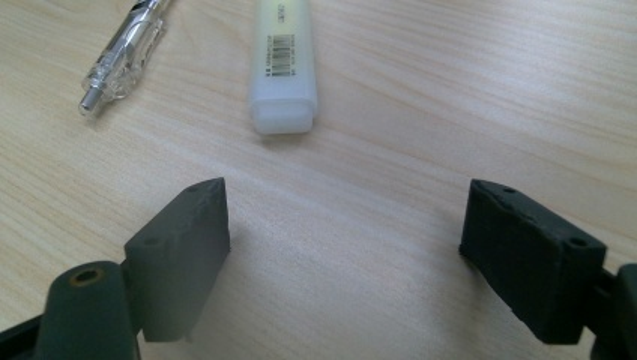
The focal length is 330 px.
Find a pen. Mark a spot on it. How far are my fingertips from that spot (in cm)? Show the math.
Where the fingertips would meet: pixel (343, 198), depth ≈ 11.2 cm
Pen: pixel (113, 75), depth ≈ 13.0 cm
Forward = object depth - fingertip depth = 13.0 - 11.2 = 1.8 cm
Right of the fingertips ≈ -9.1 cm
Down from the fingertips ≈ -4.8 cm
Straight-line distance = √(forward² + right² + down²) = √(1.8² + (-9.1)² + (-4.8)²) = 10.4 cm
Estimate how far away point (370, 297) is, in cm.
9.6
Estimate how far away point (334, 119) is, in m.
0.129
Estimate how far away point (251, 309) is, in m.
0.095
